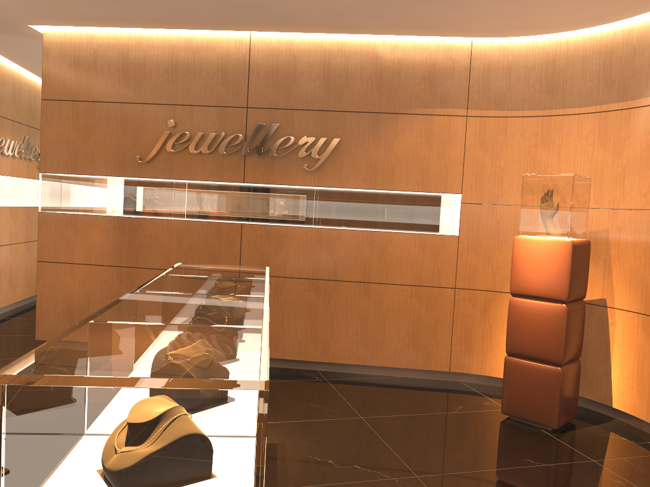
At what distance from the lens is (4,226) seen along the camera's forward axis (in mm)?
7430

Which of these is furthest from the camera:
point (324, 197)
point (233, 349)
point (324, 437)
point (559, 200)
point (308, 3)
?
point (324, 197)

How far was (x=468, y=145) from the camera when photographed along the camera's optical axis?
5411 mm

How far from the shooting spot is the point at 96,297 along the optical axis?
5.82 meters

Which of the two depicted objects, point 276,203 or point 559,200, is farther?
point 276,203

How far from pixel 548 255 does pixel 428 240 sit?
4.47ft

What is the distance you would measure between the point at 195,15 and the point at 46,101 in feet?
6.28

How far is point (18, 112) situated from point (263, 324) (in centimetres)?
733

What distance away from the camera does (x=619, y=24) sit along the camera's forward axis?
473 cm

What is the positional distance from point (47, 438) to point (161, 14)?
4.68 m

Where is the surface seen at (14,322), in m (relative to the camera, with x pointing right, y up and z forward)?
(-3.93, -1.00, 7.11)

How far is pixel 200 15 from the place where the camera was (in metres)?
5.06

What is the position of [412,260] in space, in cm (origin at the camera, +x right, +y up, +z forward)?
(85, -17, 551)

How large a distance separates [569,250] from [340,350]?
2.41 m

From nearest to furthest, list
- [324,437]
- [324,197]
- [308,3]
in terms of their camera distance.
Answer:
[324,437] < [308,3] < [324,197]

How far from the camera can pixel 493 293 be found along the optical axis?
542 centimetres

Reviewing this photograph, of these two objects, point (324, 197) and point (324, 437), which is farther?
point (324, 197)

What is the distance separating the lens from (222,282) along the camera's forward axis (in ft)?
9.43

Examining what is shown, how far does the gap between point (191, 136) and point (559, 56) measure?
356 centimetres

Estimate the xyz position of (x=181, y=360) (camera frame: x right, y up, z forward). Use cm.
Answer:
(-36, -29, 141)

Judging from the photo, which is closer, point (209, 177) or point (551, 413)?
point (551, 413)

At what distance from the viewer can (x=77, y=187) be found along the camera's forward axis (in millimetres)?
5777

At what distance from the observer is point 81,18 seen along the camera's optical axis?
533 cm
